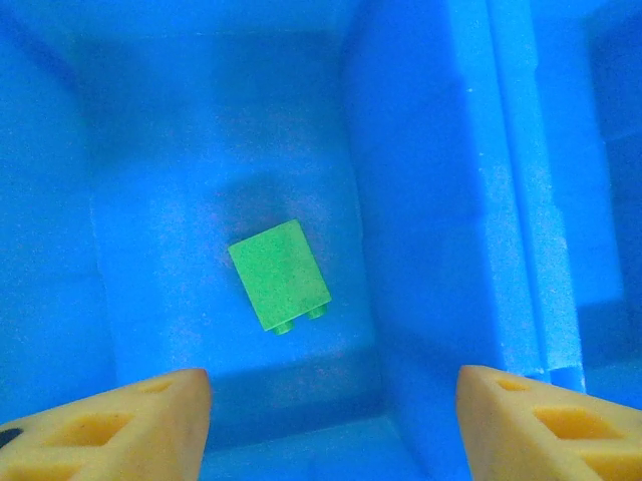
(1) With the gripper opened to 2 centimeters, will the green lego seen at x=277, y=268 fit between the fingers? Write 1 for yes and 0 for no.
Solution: 0
